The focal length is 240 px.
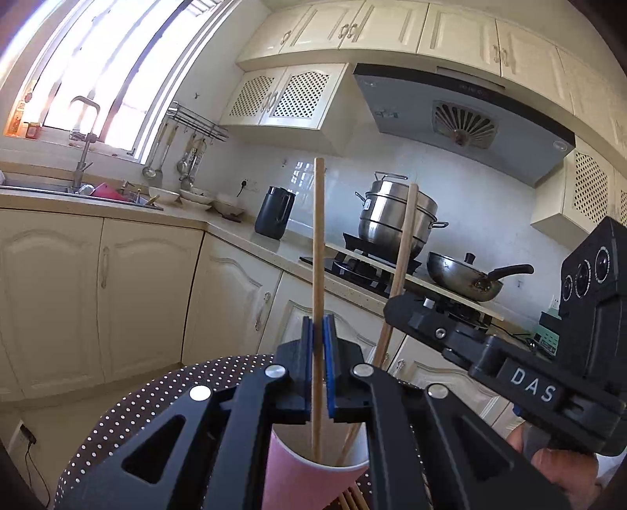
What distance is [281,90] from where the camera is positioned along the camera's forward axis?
41.34 inches

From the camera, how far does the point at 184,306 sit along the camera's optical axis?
2.934ft

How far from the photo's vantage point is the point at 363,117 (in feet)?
3.835

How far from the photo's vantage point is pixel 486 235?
0.926 m

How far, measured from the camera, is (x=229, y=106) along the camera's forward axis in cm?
121.0

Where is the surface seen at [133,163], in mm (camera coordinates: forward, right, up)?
(896, -934, 511)

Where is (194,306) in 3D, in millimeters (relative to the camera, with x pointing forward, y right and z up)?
(907, -503, -180)

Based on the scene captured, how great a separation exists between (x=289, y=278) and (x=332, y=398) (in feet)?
2.118

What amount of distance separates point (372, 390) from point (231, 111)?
157.5 cm

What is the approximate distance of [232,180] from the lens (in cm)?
152.5

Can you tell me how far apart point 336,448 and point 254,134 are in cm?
149.8

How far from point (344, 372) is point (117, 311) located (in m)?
0.874

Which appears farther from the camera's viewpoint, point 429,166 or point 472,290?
point 429,166

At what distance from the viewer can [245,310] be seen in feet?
2.586

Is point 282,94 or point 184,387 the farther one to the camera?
point 282,94

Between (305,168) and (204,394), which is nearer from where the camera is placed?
(204,394)

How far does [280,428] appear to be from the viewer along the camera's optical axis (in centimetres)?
13.1
